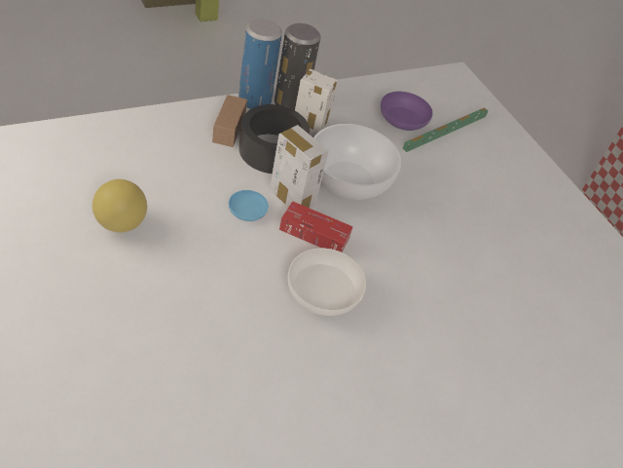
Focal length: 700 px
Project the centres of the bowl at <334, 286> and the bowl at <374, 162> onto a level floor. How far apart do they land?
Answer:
8.4 in
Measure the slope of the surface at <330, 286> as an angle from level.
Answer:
0 degrees
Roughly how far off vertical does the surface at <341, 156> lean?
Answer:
51 degrees
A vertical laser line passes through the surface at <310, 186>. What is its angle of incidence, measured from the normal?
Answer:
90 degrees
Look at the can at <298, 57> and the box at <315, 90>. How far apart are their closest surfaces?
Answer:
0.3 in
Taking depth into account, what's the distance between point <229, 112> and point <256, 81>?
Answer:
2.6 in
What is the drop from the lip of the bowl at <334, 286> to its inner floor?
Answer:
0.8 in
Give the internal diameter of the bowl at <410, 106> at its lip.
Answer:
3.3 in
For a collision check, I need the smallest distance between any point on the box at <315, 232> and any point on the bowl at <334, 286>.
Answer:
0.7 in
